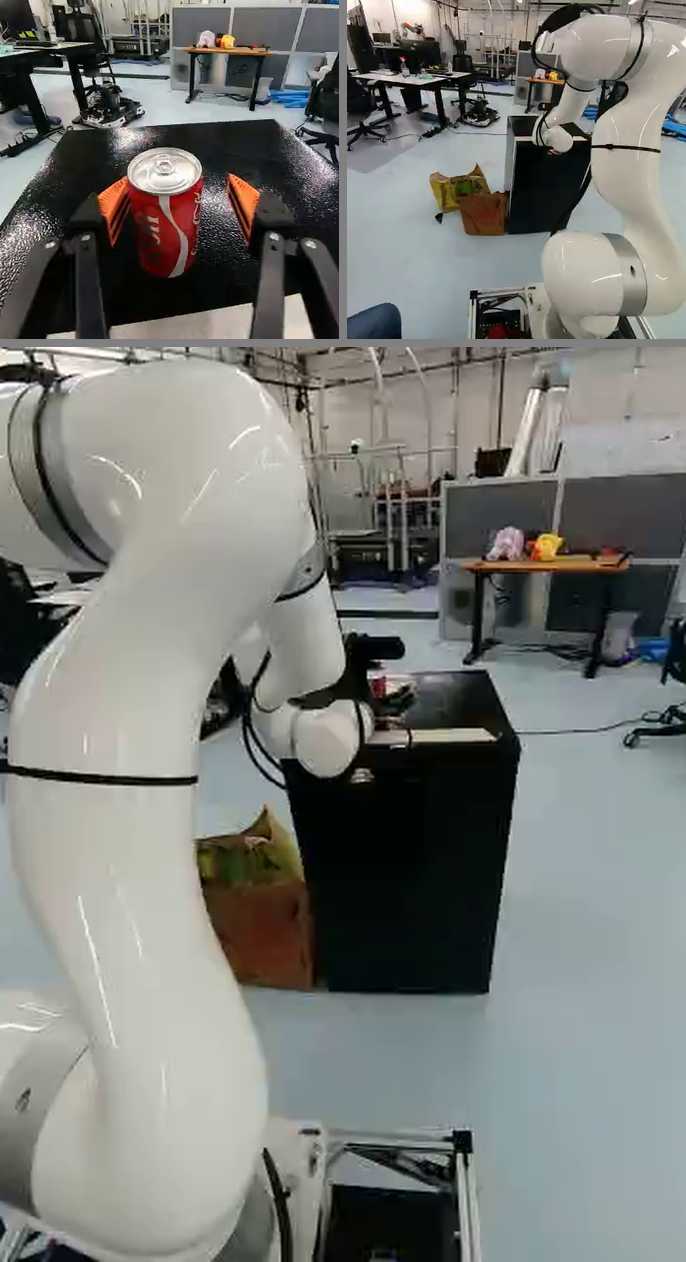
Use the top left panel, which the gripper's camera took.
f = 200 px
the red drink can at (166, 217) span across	50 mm.
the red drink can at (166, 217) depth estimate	137 mm.
